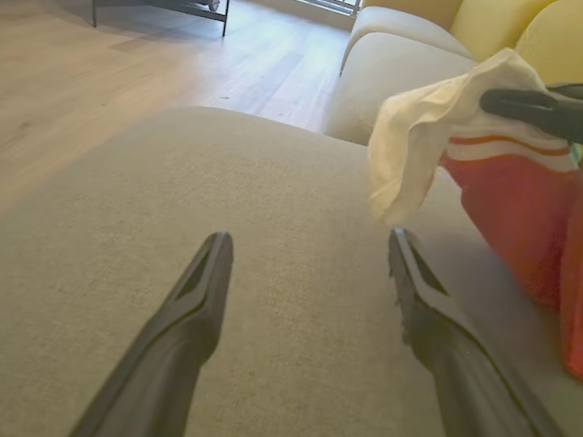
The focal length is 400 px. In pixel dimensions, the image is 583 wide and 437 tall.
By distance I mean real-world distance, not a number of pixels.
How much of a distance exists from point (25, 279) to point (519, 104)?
28.7cm

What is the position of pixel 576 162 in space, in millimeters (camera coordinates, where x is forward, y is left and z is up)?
(206, -155, 30)

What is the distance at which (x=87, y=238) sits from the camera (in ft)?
0.909

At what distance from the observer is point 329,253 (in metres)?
0.301

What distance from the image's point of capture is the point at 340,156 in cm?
45.5

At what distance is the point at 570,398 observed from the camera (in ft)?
0.787

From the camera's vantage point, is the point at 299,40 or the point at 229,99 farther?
the point at 299,40

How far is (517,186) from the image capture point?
23.2cm

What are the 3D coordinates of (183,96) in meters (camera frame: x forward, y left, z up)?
(1.447, 0.389, 0.443)

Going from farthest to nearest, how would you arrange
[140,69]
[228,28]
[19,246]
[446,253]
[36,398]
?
[228,28] → [140,69] → [446,253] → [19,246] → [36,398]

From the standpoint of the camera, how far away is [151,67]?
1.617 m

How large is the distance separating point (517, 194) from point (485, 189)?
19 mm

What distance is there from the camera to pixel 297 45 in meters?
2.572

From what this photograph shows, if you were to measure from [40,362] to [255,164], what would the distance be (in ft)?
0.807

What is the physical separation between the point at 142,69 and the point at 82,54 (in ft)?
0.762

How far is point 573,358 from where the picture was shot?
0.255 metres

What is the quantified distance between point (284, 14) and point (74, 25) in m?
2.098

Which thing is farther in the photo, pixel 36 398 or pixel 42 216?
pixel 42 216

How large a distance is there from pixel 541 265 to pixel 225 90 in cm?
151.0

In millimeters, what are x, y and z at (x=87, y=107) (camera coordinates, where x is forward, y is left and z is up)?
(1224, 623, 341)

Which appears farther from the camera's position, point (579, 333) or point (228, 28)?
point (228, 28)

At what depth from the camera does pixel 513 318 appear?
0.283m

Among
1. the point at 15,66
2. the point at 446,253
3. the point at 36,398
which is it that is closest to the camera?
the point at 36,398
